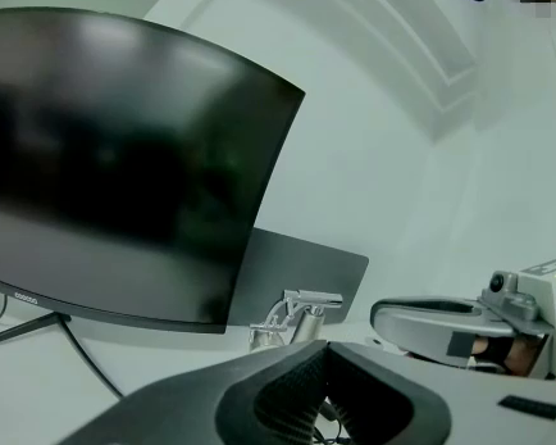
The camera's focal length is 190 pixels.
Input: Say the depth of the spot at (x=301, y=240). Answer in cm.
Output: 45.2 centimetres, roughly.
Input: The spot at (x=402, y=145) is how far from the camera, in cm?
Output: Close to 56.6 centimetres.
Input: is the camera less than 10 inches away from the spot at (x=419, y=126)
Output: no
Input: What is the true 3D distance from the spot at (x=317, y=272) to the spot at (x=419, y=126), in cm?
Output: ~66.7 centimetres
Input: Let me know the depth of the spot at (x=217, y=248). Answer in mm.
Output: The camera is 252 millimetres from the spot at (x=217, y=248).
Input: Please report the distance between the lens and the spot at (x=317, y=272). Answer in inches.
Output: Around 18.8 inches.
